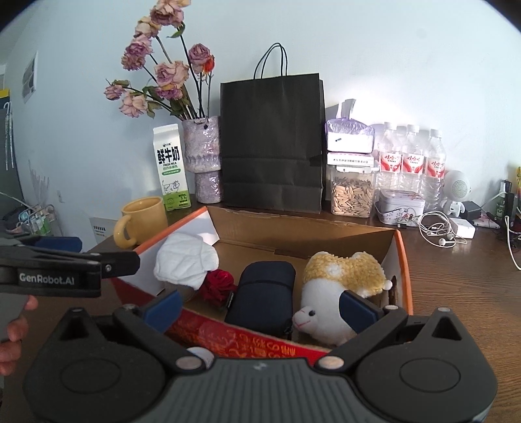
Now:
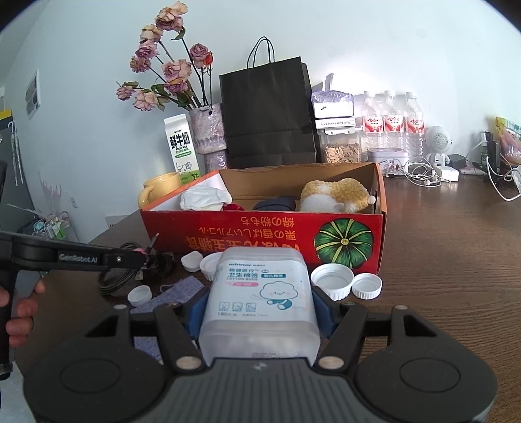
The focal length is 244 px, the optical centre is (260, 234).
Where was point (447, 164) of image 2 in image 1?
[461, 214]
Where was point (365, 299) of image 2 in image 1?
out of view
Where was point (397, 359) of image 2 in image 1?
on the gripper
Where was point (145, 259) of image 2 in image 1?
hidden
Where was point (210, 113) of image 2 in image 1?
[205, 127]
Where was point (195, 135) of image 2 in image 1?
[186, 149]
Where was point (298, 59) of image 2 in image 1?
[316, 76]
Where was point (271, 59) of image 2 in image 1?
[283, 72]
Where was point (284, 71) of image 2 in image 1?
[297, 88]
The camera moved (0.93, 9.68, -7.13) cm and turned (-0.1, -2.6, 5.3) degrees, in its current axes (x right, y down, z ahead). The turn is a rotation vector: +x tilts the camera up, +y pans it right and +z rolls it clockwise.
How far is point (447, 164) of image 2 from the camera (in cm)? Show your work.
Same point in image 1: (461, 214)
Lens distortion: too large to triangulate
Depth by eye ≈ 53.0 cm
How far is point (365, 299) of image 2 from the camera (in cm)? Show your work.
Same point in image 1: out of view, so can't triangulate
Depth by eye ≈ 20.6 cm
